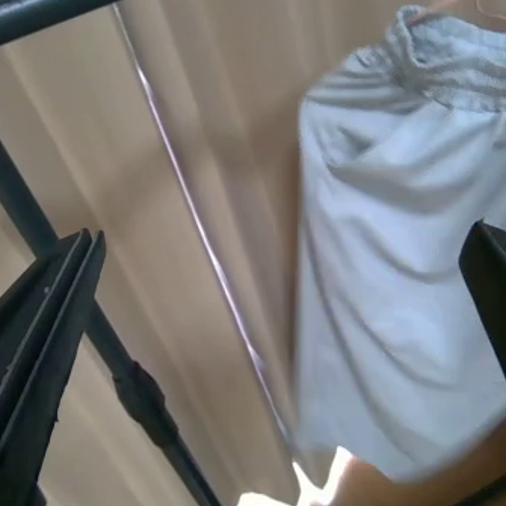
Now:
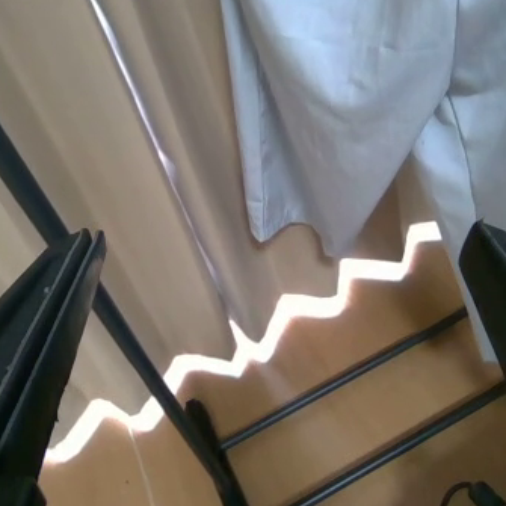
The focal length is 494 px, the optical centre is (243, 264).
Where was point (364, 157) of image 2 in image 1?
[436, 385]
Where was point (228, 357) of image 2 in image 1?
[293, 501]
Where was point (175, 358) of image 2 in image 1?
[242, 496]
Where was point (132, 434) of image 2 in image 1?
out of view
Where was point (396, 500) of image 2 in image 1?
out of view
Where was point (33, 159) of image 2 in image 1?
[149, 362]
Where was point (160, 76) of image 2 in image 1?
[259, 298]
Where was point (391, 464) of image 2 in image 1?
out of view
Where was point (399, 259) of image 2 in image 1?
hidden
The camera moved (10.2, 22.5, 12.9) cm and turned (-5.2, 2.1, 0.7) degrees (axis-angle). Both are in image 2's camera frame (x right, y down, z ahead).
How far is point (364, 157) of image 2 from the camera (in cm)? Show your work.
Match in image 1: (436, 385)
Lens distortion: small
With the camera's turn undone = (436, 385) rotated by (5.2, -2.1, -0.7) degrees = (413, 335)
Shift in y = 335 − 157 = 178 px
Pixels from centre = 335 − 264 = 71 px
Depth = (focal length × move down − pixels from centre × move ahead) / shift = (494 × 22.5 − 71 × 12.9) / 178 = (11115 − 915.9) / 178 = 10199.1 / 178 = 57.3 cm
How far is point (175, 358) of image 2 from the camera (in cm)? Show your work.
Match in image 1: (242, 496)
Lens distortion: small
With the camera's turn undone = (242, 496) rotated by (5.2, -2.1, -0.7) degrees = (227, 444)
Shift in y = 444 − 358 = 86 px
Pixels from centre = 444 − 264 = 180 px
Depth = (focal length × move down − pixels from centre × move ahead) / shift = (494 × 22.5 − 180 × 12.9) / 86 = (11115 − 2322) / 86 = 8793 / 86 = 102.2 cm
